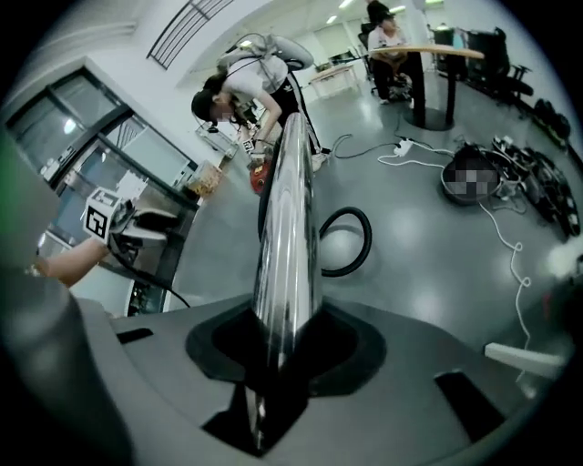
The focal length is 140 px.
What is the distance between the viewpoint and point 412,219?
65.1 centimetres

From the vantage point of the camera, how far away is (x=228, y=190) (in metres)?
2.201

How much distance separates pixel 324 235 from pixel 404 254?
19.49 inches

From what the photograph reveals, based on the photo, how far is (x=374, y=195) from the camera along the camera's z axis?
2.785 ft

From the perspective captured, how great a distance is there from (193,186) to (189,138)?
1152 millimetres

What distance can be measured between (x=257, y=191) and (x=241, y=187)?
3.742 ft

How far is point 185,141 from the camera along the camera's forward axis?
7.371 feet

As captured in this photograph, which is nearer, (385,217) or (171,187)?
(385,217)

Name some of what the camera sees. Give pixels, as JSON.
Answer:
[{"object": "shiny metal wand", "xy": [287, 219]}]

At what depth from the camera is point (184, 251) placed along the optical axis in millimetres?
2127

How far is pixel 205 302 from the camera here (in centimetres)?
124.8

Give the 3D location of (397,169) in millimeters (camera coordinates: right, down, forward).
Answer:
(817, -431, 826)

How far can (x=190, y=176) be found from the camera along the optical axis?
2.716 metres

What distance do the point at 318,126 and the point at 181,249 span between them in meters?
3.115

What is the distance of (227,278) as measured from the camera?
4.038ft

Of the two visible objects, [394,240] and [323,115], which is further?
[323,115]

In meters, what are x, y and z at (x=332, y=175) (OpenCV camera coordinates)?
(0.393, -0.457, 1.132)

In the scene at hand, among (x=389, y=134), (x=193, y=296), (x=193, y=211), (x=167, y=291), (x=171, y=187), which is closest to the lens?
(x=389, y=134)
